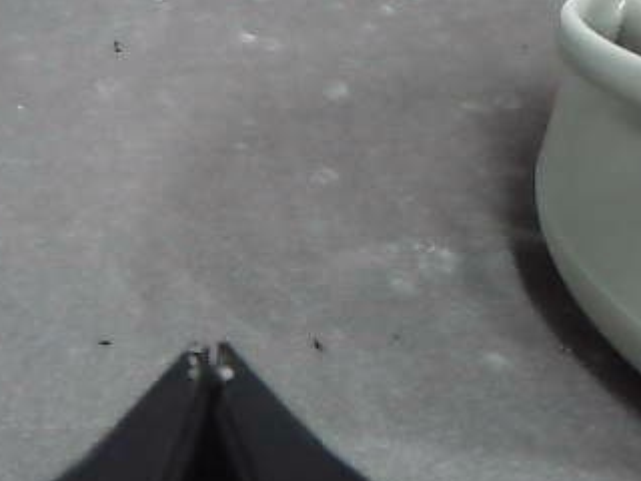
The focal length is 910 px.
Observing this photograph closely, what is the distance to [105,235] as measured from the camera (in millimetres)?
354

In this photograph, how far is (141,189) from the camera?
384mm

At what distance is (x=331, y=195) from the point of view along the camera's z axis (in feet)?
1.285

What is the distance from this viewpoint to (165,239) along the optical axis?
356 mm

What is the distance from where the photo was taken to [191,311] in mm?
322

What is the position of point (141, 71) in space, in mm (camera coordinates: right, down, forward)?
(-95, -91, 475)

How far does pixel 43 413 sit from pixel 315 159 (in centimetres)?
18.6

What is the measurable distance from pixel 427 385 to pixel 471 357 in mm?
22

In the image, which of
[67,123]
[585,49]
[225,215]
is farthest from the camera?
[67,123]

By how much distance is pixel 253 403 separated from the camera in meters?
0.109

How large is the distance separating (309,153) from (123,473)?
0.334m

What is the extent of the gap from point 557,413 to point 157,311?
5.34 inches

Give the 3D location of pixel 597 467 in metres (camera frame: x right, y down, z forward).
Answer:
(0.080, 0.066, 0.284)

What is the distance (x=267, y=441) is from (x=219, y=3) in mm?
498

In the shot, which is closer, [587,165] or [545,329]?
[587,165]

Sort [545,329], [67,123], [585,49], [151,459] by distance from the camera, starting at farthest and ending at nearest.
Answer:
[67,123]
[545,329]
[585,49]
[151,459]

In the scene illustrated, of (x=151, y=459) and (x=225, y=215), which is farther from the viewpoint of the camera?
(x=225, y=215)

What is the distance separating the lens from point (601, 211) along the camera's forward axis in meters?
0.286

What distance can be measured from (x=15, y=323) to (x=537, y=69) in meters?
0.325

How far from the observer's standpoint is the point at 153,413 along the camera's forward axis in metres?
0.105

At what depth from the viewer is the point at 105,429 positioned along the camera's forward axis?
274mm

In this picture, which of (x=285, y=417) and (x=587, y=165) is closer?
(x=285, y=417)

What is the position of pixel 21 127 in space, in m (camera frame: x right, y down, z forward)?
(-0.142, -0.054, 0.417)
